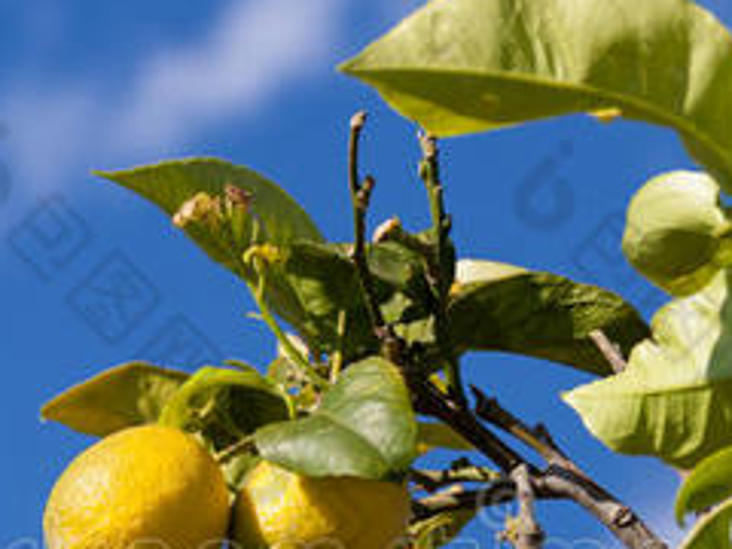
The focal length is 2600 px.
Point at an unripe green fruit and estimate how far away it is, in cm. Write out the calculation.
Pixel: (675, 227)
Opposite edges: (642, 272), (709, 178)
Apparent span = sqrt((709 - 642)**2 + (272 - 178)**2) = 115 px
Real span ~ 3.9 cm
Depth = focal length * real span / apparent span = 2600 * 3.9 / 115 = 88.2 cm
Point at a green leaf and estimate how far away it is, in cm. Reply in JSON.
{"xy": [571, 62], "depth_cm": 78.2}
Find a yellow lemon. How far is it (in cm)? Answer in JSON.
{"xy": [135, 516], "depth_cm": 84.3}
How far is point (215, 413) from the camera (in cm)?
91.7
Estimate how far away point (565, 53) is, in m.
0.782
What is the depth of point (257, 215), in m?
0.921
